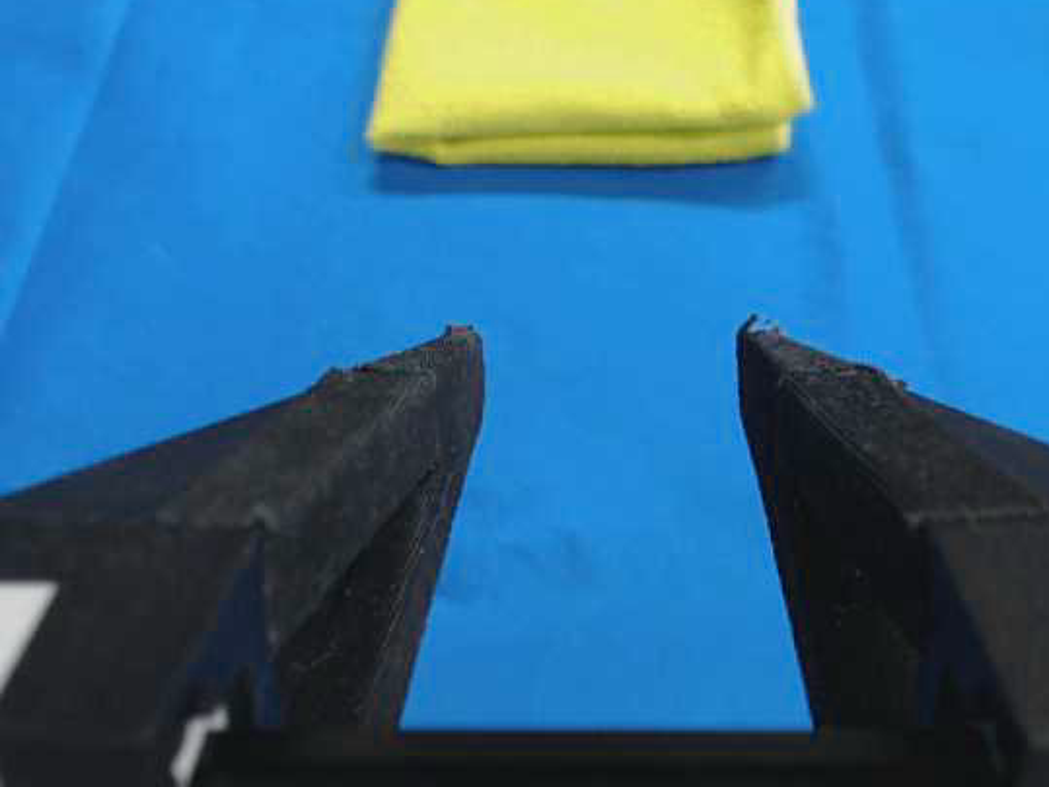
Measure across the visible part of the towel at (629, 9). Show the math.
Physical size ≈ 14.4 cm
Endpoints: (394, 9), (796, 9)
Size in the image = 796 - 394 = 402 px
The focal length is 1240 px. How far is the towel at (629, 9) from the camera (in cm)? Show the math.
Distance from the camera = focal length · physical size / size in the image = 1240 · 14.4 / 402 = 44.4 cm
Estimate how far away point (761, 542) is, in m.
0.330
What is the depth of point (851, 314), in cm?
38.0
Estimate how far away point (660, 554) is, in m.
0.328
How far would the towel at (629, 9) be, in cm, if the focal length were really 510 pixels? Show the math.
Distance from the camera = focal length · physical size / size in the image = 510 · 14.4 / 402 = 18.3 cm
